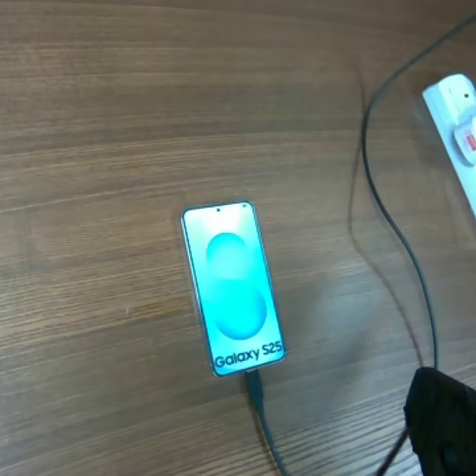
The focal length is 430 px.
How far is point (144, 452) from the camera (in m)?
0.335
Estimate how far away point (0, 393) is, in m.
0.313
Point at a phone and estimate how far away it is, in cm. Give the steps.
Location: (233, 283)
Edges: (216, 206), (249, 369)
Apparent size = sqrt((249 - 216)**2 + (369 - 206)**2) = 166 px
Physical size ~ 14.5 cm
Depth = focal length * physical size / apparent size = 430 * 14.5 / 166 = 37.6 cm
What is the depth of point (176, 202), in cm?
38.5
